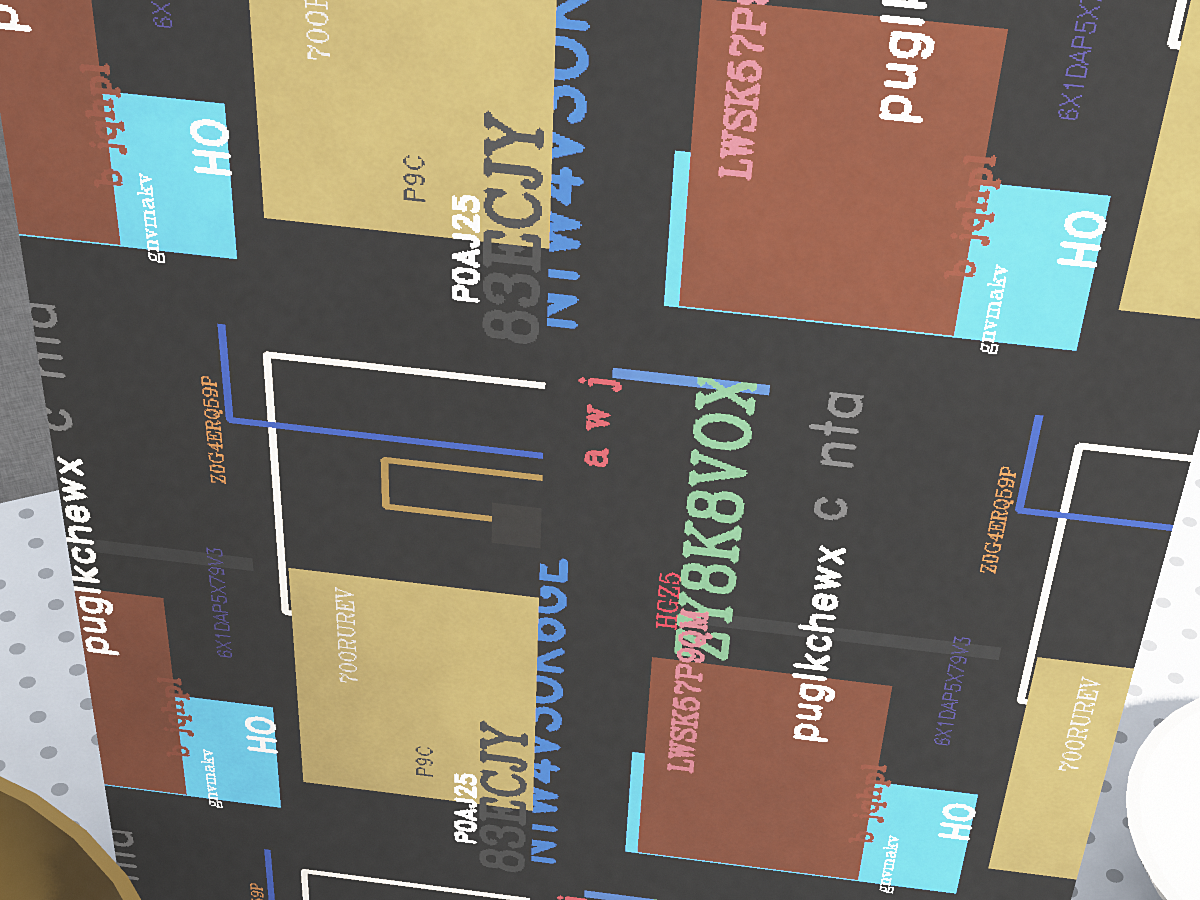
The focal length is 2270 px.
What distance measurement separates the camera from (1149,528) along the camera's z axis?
0.372m

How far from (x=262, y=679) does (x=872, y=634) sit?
0.375 feet

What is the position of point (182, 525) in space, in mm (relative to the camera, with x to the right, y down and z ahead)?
(-74, 13, 400)

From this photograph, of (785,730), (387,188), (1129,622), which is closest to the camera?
(387,188)

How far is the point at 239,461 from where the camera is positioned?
1.275 feet

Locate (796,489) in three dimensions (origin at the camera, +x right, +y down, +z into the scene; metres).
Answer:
(0.033, 0.007, 0.376)

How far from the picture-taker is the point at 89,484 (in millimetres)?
397

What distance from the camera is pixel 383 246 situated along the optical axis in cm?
35.5

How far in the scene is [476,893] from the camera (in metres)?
0.456

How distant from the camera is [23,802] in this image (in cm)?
44.8

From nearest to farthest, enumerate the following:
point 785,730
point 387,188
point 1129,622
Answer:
point 387,188, point 1129,622, point 785,730

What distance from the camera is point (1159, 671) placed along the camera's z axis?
0.561 m

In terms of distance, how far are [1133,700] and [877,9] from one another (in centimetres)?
28.0

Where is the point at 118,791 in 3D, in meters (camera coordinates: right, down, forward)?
(-0.095, 0.068, 0.450)

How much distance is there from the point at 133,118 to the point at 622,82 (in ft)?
0.249

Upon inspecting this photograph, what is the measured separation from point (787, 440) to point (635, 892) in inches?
4.78

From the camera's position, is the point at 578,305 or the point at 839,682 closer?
the point at 578,305

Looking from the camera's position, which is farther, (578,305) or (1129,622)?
(1129,622)

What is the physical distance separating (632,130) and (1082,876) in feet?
0.816

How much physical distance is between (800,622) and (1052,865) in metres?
0.077

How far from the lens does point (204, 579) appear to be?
1.339 feet

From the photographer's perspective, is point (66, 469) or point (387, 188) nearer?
point (387, 188)

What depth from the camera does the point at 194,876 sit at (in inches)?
18.27
